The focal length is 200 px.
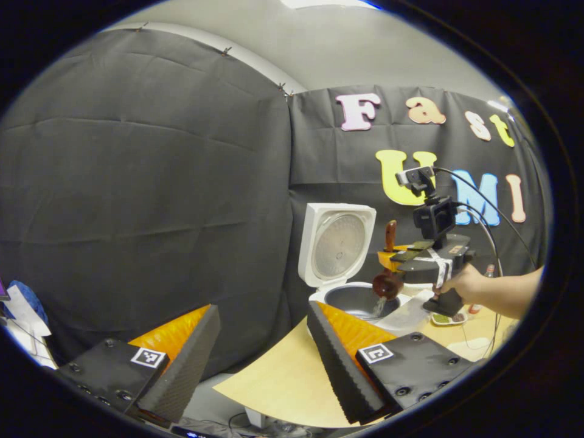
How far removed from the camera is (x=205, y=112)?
0.662 meters

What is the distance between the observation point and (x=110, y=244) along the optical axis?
394mm

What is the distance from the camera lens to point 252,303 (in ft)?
3.140

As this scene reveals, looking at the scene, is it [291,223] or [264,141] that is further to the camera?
[291,223]

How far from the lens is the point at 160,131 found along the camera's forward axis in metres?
0.505

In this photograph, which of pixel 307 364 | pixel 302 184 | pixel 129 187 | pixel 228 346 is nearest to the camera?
pixel 307 364

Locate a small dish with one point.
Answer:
[447,320]

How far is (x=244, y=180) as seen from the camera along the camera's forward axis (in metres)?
0.897

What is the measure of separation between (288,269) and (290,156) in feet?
2.763

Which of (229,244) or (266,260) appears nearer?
(229,244)

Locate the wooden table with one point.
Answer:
(294, 378)

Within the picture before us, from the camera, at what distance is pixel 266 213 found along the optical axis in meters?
1.038

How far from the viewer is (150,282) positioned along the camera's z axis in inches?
20.13

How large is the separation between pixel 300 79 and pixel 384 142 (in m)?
2.490

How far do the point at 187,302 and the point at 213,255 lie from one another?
25.8 cm

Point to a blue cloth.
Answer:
(33,298)

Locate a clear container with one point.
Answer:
[409,312]

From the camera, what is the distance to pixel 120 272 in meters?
0.416

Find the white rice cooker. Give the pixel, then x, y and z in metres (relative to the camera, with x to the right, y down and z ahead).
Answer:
(317, 267), at (0.080, 0.164, 0.558)

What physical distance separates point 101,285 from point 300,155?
1289mm

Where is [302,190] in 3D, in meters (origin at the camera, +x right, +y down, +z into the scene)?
(0.065, -0.202, 1.188)

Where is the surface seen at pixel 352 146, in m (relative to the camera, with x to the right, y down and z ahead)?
(0.378, -0.489, 1.057)
